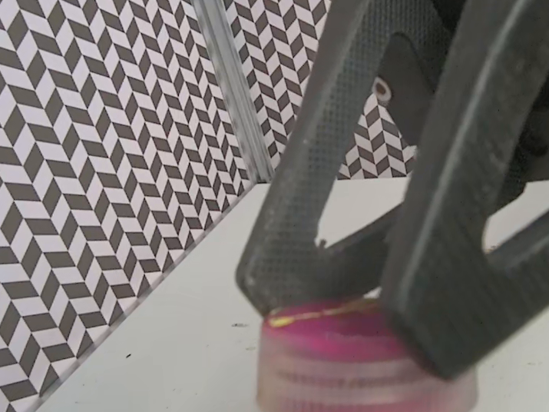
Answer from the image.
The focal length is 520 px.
In this picture, how far from the camera is pixel x=13, y=276?
=> 550 mm
I need the actual distance from pixel x=35, y=106 to pixel x=275, y=359, not the on-screen one.
=> 552 mm
camera to pixel x=35, y=106 distance pls
=> 562 mm
Taking depth into account, what's the distance between pixel x=312, y=92 and pixel x=13, y=276?
=> 521 mm
Can you measure pixel x=455, y=69 to pixel x=423, y=215?
=> 21 mm
At what distance from the camera does pixel x=423, y=215 appear?
=> 64 mm
